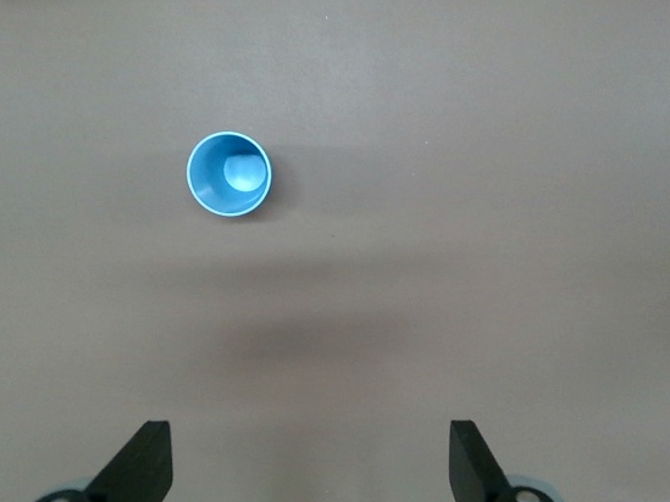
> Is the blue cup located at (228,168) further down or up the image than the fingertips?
up
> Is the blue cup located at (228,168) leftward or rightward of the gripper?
left
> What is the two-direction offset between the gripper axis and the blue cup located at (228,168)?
119 millimetres left / 125 millimetres up
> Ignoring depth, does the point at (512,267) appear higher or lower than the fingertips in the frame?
higher
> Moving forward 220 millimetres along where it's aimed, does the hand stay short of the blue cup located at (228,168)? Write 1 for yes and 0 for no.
1
